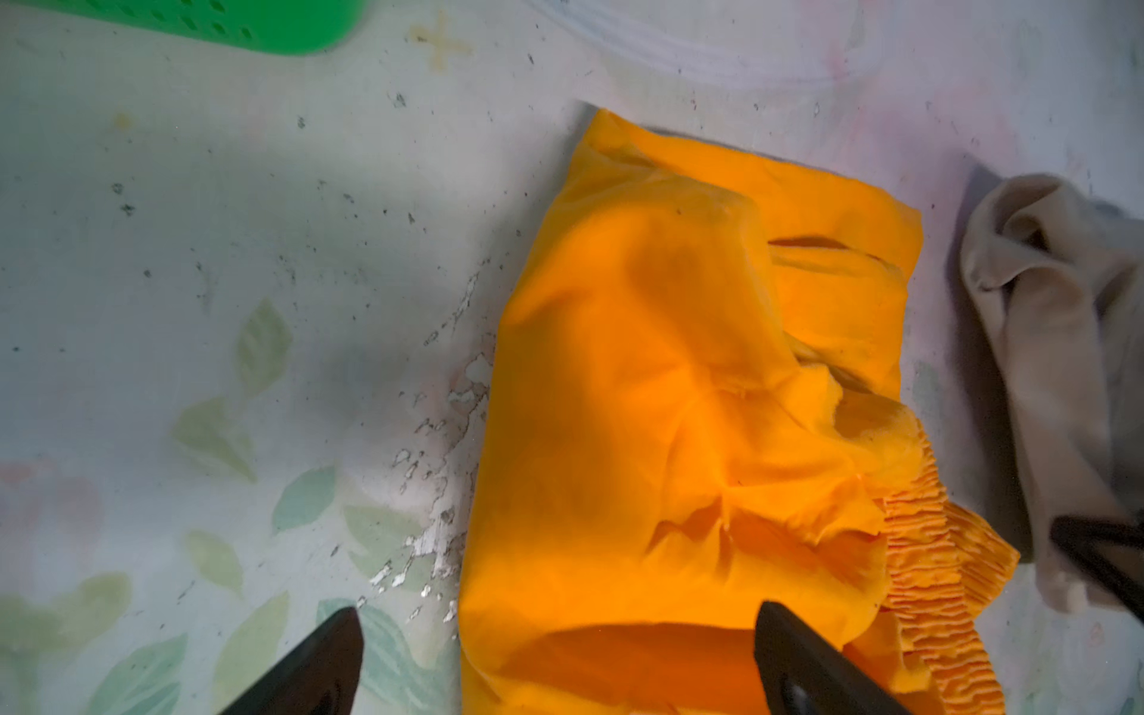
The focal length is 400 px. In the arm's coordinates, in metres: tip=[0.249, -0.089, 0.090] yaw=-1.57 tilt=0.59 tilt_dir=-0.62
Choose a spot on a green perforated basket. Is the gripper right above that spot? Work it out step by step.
Green perforated basket: at (268, 25)
Going straight down, the gripper lands at: (503, 548)
Offset right in the picture ≈ -0.072 m
Offset up in the picture ≈ 0.161 m
Picture right, in the arm's axes = (cos(yaw), sin(yaw)) = (cos(-1.57), sin(-1.57)) = (0.001, -1.000)
Picture up, in the arm's axes = (-sin(yaw), cos(yaw)) = (1.000, 0.001)
Move = offset right × picture right + offset up × picture up = -0.072 × (0.001, -1.000) + 0.161 × (1.000, 0.001) = (0.161, 0.072) m
New position = tip + move = (0.249, -0.089) + (0.161, 0.072) = (0.410, -0.017) m
Length of the move = √(0.161² + 0.072²) = 0.176 m
Lined up (within 0.02 m)? 0.176 ≥ 0.02, so no
